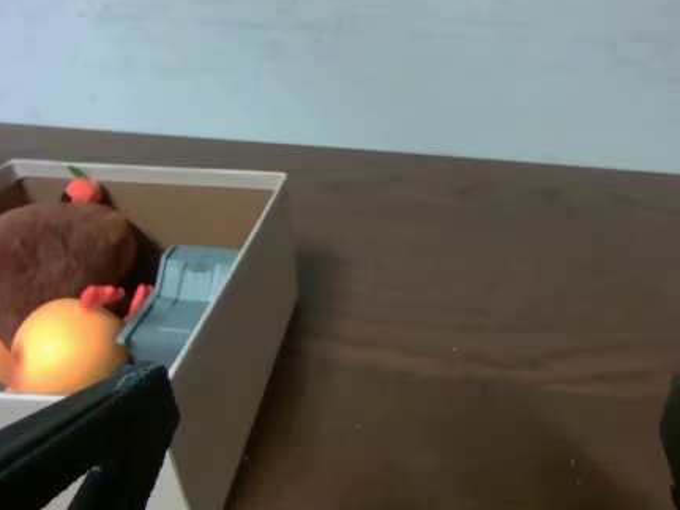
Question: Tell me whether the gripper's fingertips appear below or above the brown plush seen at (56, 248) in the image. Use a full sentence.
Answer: In the image, the gripper's fingertips are below the brown plush seen at (56, 248).

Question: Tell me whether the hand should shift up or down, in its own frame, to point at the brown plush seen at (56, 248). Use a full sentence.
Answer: To aim directly at the brown plush seen at (56, 248), the end effector must shift, in its own frame, down.

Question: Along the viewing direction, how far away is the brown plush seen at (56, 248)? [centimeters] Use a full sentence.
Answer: Seen from the camera, the brown plush lies at a depth of 27.5 cm.

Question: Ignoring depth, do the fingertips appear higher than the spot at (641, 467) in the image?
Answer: Yes.

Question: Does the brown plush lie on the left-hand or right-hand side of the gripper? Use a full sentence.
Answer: Aligning the TCP with the brown plush requires a shift to the left.

